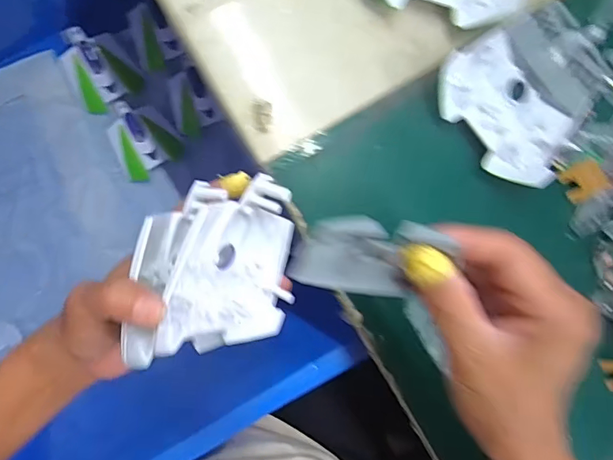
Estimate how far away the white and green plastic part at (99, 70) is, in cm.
62.0
